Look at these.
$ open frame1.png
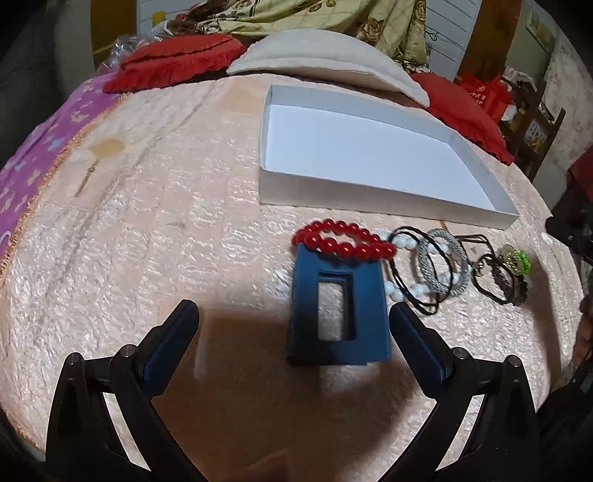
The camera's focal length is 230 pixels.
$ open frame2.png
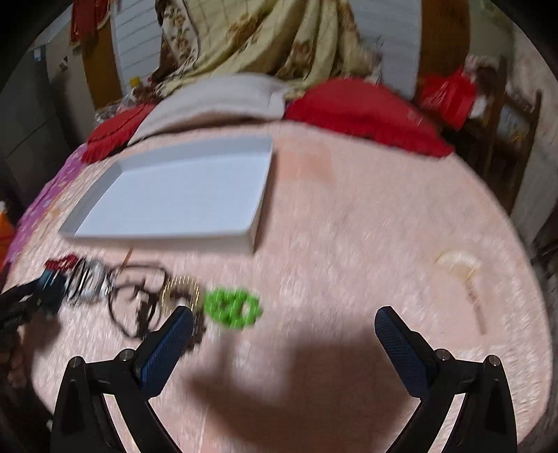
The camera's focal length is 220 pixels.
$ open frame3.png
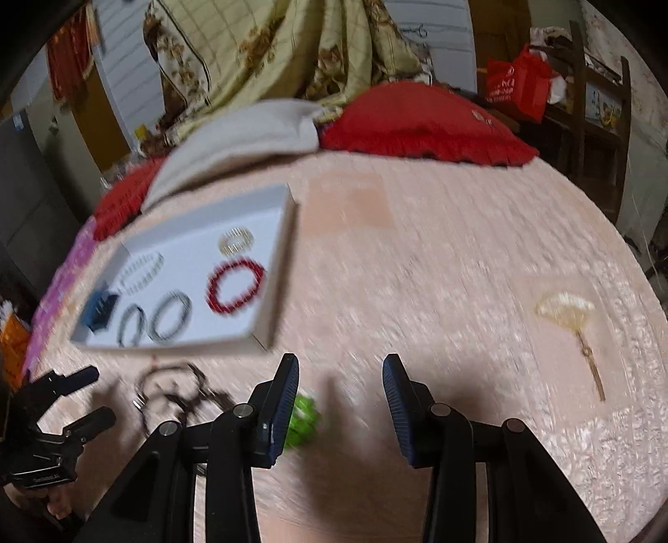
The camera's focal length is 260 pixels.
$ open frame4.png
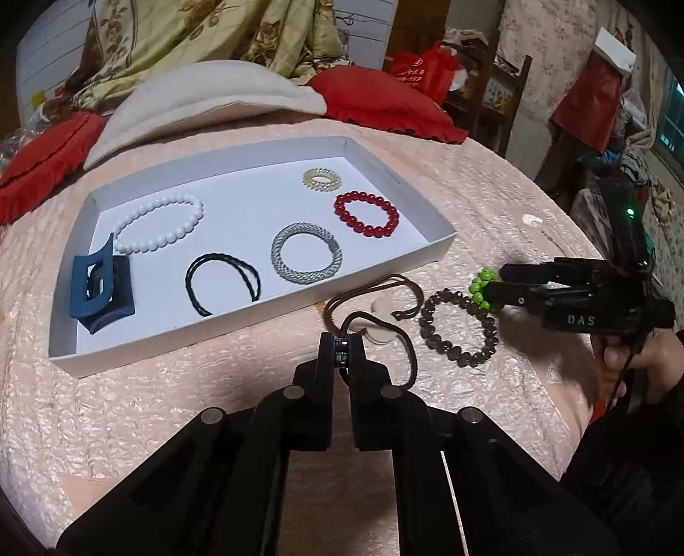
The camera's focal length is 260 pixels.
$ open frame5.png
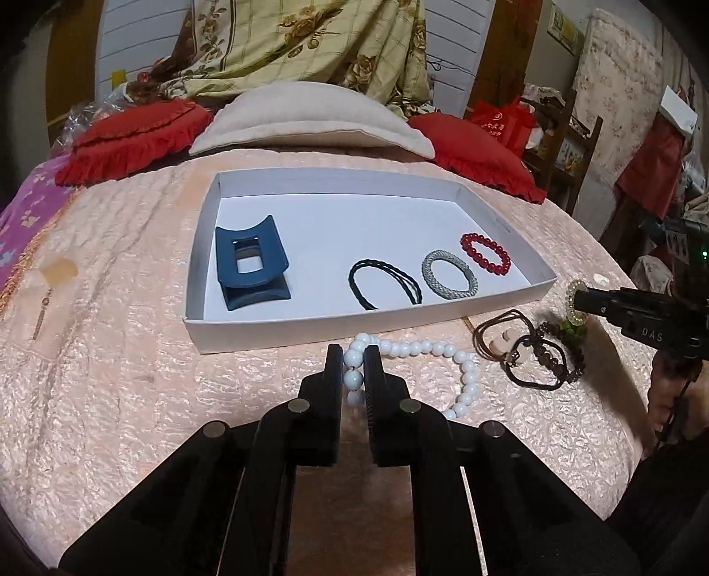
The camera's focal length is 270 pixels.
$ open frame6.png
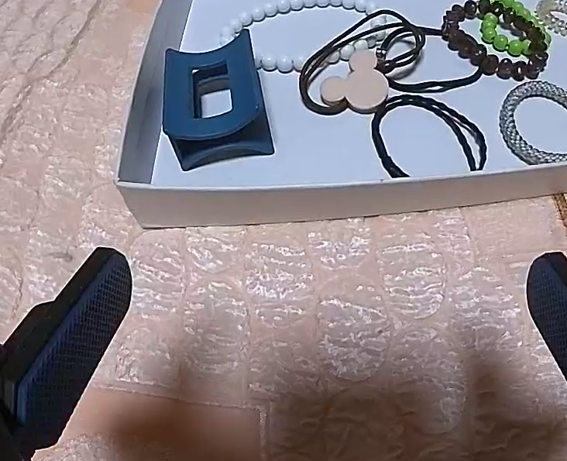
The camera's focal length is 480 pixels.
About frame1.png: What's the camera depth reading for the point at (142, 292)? about 118 mm
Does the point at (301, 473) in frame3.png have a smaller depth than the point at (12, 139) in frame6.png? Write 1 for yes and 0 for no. 1
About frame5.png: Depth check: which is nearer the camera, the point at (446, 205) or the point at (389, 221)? the point at (389, 221)
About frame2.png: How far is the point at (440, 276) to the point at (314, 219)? about 146 mm
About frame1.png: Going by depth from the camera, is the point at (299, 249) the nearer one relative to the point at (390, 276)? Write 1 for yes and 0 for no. 1
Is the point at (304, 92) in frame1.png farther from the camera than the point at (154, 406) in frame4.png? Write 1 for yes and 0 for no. 1
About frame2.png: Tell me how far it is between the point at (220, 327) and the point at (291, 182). about 190 mm
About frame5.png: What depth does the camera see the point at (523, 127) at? about 912 mm
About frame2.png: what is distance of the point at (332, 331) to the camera about 148 mm
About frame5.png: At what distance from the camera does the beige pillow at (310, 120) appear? about 385 mm
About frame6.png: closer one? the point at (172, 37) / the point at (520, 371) the point at (520, 371)
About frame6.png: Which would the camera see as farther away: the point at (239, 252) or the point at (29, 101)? the point at (29, 101)
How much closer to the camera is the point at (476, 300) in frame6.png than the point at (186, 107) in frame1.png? 79 mm
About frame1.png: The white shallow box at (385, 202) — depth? about 164 mm
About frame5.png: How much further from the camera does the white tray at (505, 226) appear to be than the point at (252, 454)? about 246 mm
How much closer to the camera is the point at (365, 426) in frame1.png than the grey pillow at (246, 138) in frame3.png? 278 mm
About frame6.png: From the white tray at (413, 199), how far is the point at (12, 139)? about 229 mm
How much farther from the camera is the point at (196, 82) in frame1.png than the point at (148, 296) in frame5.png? 159 mm
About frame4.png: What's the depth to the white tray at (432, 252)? about 214 mm
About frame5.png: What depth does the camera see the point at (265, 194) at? about 292 mm
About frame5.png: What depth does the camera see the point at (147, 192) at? about 270 mm
